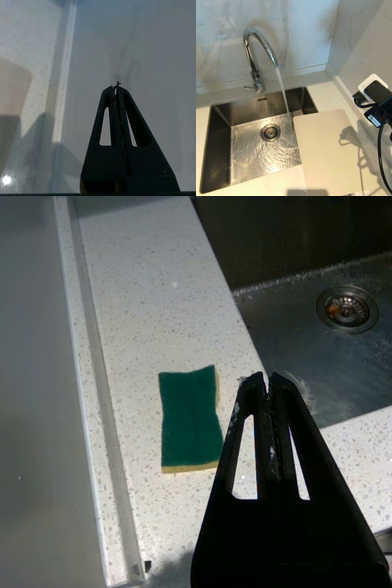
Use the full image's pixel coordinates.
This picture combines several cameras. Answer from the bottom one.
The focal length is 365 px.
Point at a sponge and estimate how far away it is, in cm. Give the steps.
Position in the image: (189, 419)
Endpoints: (162, 421), (217, 417)
Apparent span = sqrt((217 - 162)**2 + (421 - 417)**2) = 55 px
Real span ~ 5.3 cm
Distance = focal length * real span / apparent span = 365 * 5.3 / 55 = 35.2 cm
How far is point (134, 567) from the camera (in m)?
0.266
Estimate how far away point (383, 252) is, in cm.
75.1
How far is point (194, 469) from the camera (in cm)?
32.3
